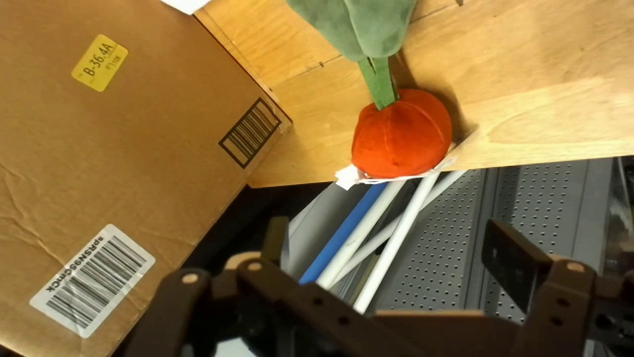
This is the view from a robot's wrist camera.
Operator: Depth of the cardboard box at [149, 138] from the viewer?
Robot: 33 centimetres
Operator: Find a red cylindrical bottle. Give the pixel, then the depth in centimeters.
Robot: Red cylindrical bottle not found
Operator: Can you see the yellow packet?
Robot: No
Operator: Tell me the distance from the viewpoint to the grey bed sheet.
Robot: No grey bed sheet in view
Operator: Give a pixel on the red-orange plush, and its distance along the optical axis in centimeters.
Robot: [401, 134], 28 centimetres
